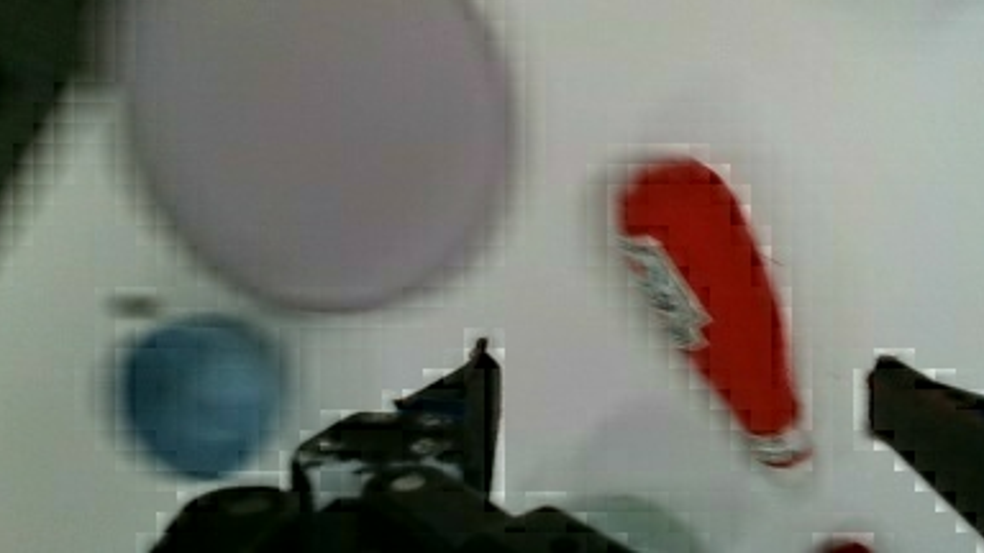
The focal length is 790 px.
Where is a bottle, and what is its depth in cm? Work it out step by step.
Pixel: (713, 305)
Opposite edges: (647, 161), (797, 461)
Apparent size = √((797 - 647)² + (461 - 161)²) = 335 px
Real size ≈ 19.0 cm
Distance from the camera = focal length × real size / apparent size = 790 × 19.0 / 335 = 44.8 cm
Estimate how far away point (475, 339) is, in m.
0.445
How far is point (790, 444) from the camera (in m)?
0.447
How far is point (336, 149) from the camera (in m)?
0.415
